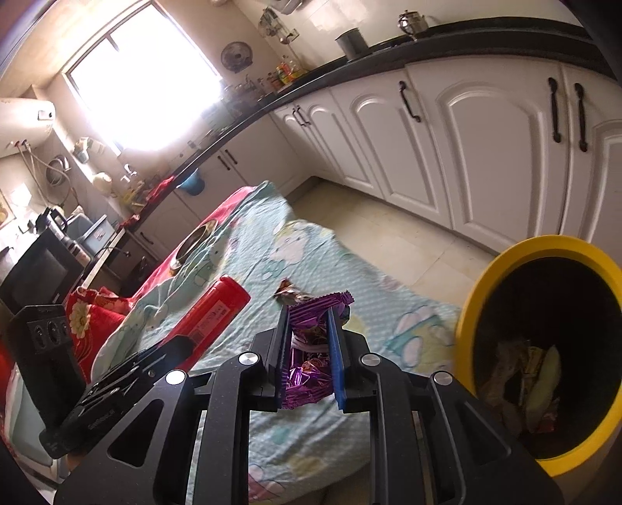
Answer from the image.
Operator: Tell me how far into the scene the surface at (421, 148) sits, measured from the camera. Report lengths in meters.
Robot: Approx. 0.627 m.
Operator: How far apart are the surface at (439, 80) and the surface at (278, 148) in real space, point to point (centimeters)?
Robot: Approx. 134.9 cm.
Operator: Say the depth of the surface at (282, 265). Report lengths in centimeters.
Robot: Approx. 35.2 cm.
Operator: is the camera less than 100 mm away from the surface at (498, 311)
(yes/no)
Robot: No.
